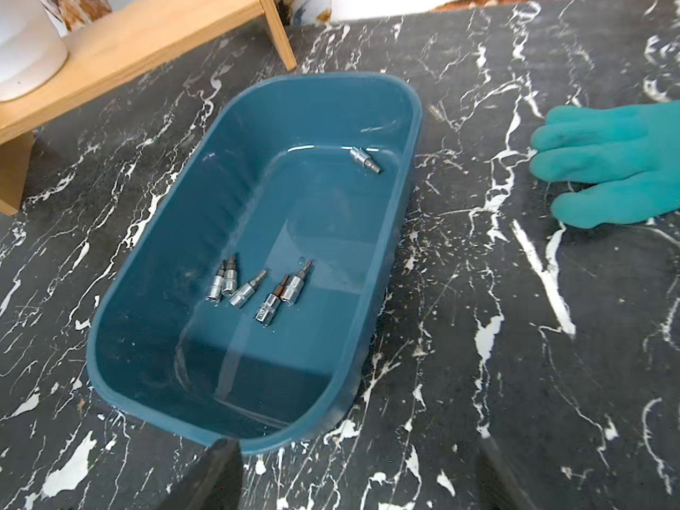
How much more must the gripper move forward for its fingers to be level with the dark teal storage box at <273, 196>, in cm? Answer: Around 24.4 centimetres forward.
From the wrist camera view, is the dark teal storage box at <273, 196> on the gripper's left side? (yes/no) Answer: yes
